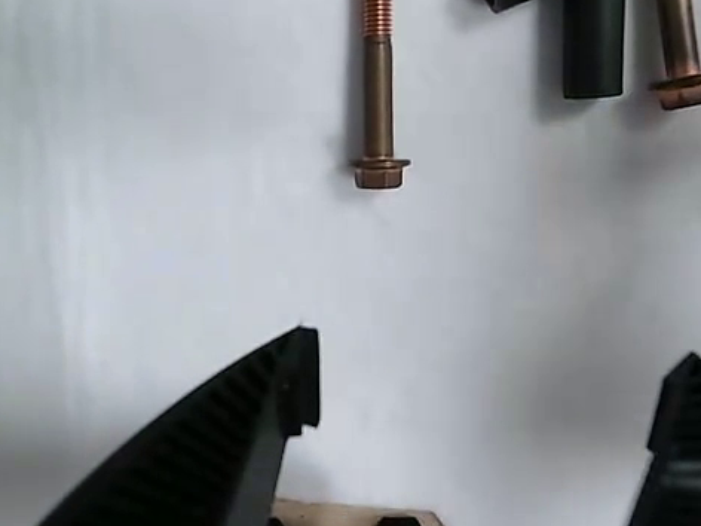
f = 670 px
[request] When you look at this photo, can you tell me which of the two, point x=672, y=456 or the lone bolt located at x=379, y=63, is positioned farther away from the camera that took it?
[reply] the lone bolt located at x=379, y=63
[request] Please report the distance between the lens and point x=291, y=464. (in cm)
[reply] 25.2 cm
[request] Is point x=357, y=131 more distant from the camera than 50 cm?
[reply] no
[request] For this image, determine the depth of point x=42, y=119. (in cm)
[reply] 22.0 cm
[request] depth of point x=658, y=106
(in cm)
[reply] 22.1 cm
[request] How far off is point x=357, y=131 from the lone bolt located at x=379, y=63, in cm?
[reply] 2.3 cm
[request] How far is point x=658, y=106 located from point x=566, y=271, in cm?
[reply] 6.2 cm
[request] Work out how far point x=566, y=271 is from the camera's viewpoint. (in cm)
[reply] 23.5 cm
